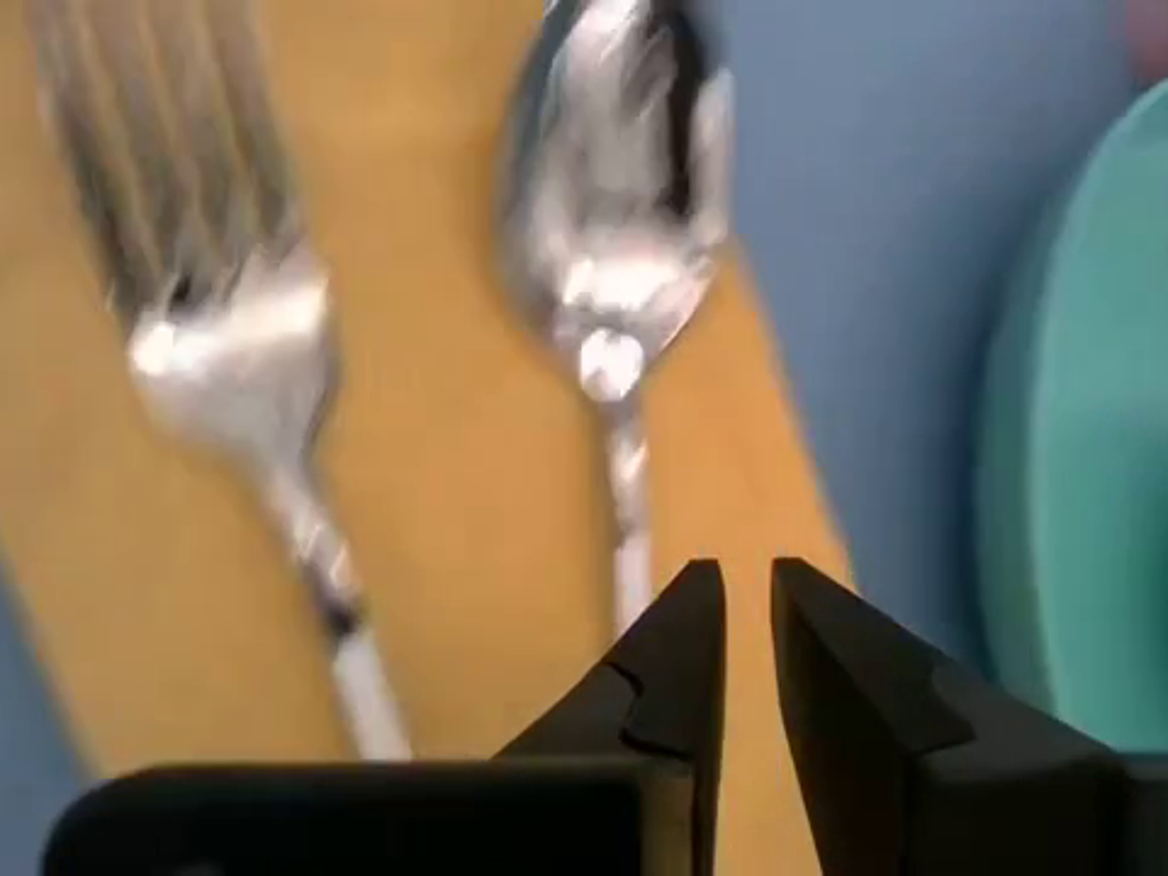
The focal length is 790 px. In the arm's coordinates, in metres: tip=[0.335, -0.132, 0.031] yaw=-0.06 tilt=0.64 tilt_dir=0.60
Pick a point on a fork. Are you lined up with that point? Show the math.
Fork: at (222, 317)
Going straight down, the gripper lands at: (626, 559)
Offset right in the image ~ -0.063 m
Offset up in the image ~ 0.037 m
Image right, in the arm's axes = (cos(yaw), sin(yaw)) = (cos(-0.06), sin(-0.06)) = (0.998, -0.060)
Image up, in the arm's axes = (-sin(yaw), cos(yaw)) = (0.060, 0.998)
Move = offset right * image right + offset up * image up = -0.063 * (0.998, -0.060) + 0.037 * (0.060, 0.998) = (-0.061, 0.041) m
New position = tip + move = (0.335, -0.132) + (-0.061, 0.041) = (0.274, -0.091) m
Length of the move = sqrt((-0.061)**2 + 0.041**2) = 0.073 m
Lined up (within 0.02 m)? 0.073 >= 0.02, so no
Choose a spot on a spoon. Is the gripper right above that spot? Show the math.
Spoon: at (609, 220)
Going straight down, the gripper lands at: (626, 559)
Offset right in the image ~ -0.004 m
Offset up in the image ~ 0.060 m
Image right, in the arm's axes = (cos(yaw), sin(yaw)) = (cos(-0.06), sin(-0.06)) = (0.998, -0.060)
Image up, in the arm's axes = (-sin(yaw), cos(yaw)) = (0.060, 0.998)
Move = offset right * image right + offset up * image up = -0.004 * (0.998, -0.060) + 0.060 * (0.060, 0.998) = (0.000, 0.060) m
New position = tip + move = (0.335, -0.132) + (0.000, 0.060) = (0.335, -0.072) m
Length of the move = sqrt(0.000**2 + 0.060**2) = 0.060 m
Lined up (within 0.02 m)? 0.060 >= 0.02, so no
